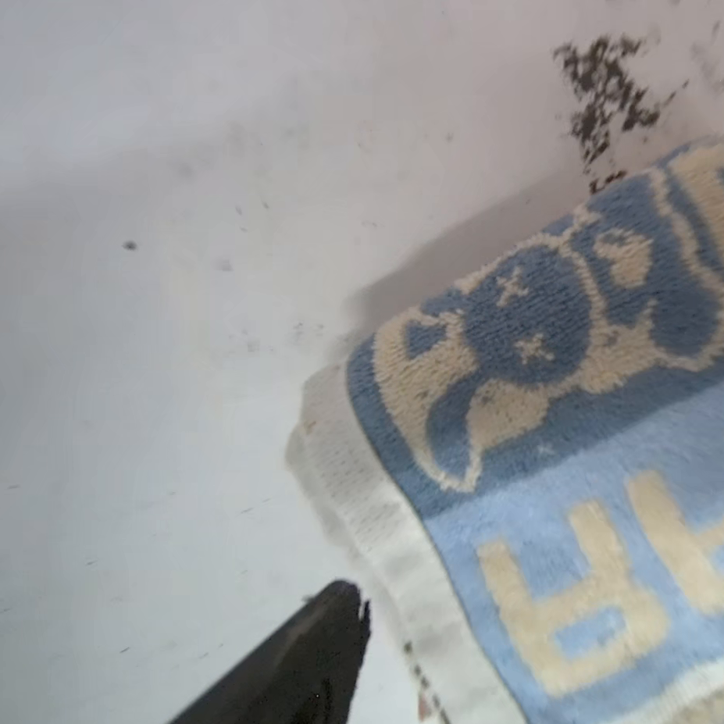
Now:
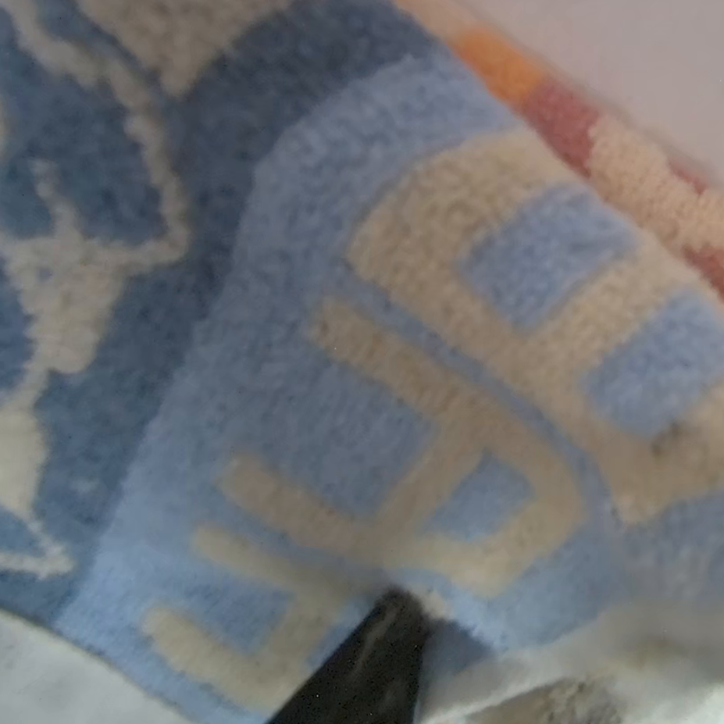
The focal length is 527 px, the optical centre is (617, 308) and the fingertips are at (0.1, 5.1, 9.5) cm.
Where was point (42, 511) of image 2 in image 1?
[498, 451]
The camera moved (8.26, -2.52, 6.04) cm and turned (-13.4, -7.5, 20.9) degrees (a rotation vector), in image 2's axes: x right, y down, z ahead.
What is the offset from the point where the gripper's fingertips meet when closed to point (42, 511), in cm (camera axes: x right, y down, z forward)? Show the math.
Match in image 1: (498, 451)
Lens distortion: small
Corrected for the turn = (498, 451) rotated by (13.4, 7.5, -20.9) degrees = (605, 344)
Disparity in x = 605 - 42 = 563 px
Pixels from centre = 605 - 617 = -12 px
Depth = (focal length × move right - pixels from centre × move ahead) / disparity = (527 × 8.26 - (-12) × 6.04) / 563 = (4353.02 - (-72.48)) / 563 = 4425.5 / 563 = 7.9 cm
Right of the camera = (x - centre x) × depth / focal length = (42 - 617) × 7.9 / 527 = -8.6 cm
Down from the camera = (y - centre y) × depth / focal length = (511 - 308) × 7.9 / 527 = 3.0 cm
Offset = (right, down, depth) - fingertips = (-8.6, 3.0, 7.9) - (0.1, 5.1, 9.5) = (-8.7, -2.1, -1.6) cm
Between the fingers? no
